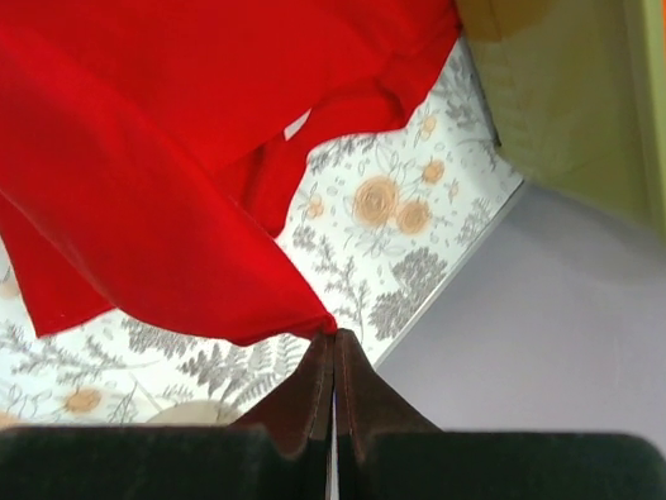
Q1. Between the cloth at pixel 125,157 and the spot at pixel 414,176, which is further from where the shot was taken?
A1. The spot at pixel 414,176 is further.

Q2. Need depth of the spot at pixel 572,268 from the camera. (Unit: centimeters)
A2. I'd estimate 42 cm.

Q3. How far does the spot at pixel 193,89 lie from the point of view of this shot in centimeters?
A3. The spot at pixel 193,89 sits about 28 cm away.

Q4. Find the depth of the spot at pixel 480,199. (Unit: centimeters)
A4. Roughly 43 cm.

